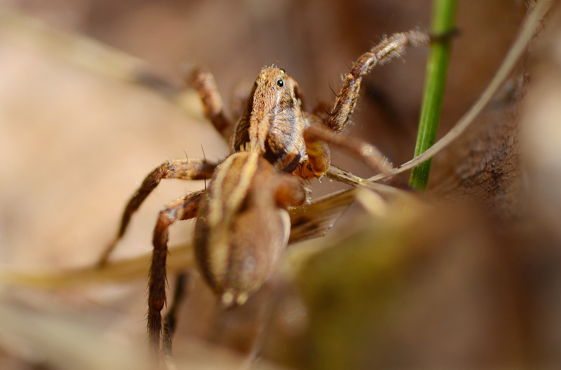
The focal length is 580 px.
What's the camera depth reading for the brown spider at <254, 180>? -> 3 centimeters
